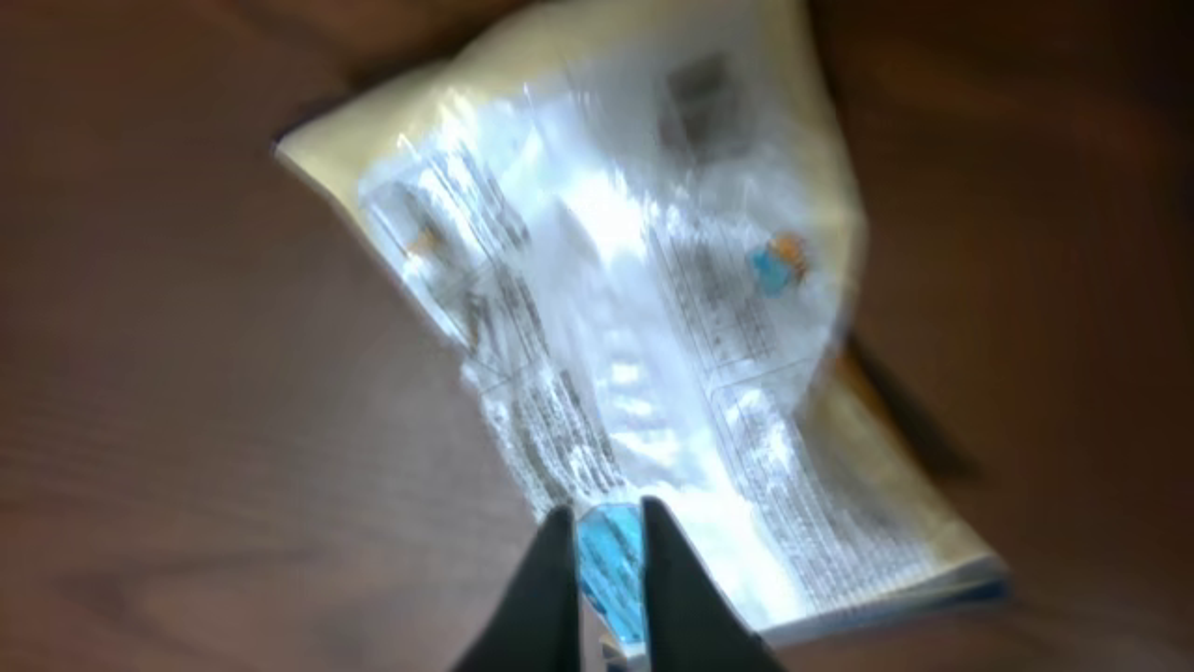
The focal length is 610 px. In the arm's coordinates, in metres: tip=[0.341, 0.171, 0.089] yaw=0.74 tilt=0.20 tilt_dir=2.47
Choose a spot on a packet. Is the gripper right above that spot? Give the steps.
Packet: pixel (635, 318)
Where the gripper would land: (602, 383)
Error right in the image ≈ 0.010 m
Error up in the image ≈ 0.020 m
Image right, in the arm's axes = (cos(yaw), sin(yaw)) = (cos(0.74), sin(0.74)) = (0.738, 0.674)
Image up, in the arm's axes = (-sin(yaw), cos(yaw)) = (-0.674, 0.738)
Move = error right × image right + error up × image up = 0.010 × (0.738, 0.674) + 0.020 × (-0.674, 0.738) = (-0.006, 0.022) m
New position = tip + move = (0.341, 0.171) + (-0.006, 0.022) = (0.335, 0.193) m
Length of the move = √((-0.006)² + 0.022²) = 0.023 m
Lined up (within 0.02 m)? 0.023 ≥ 0.02, so no
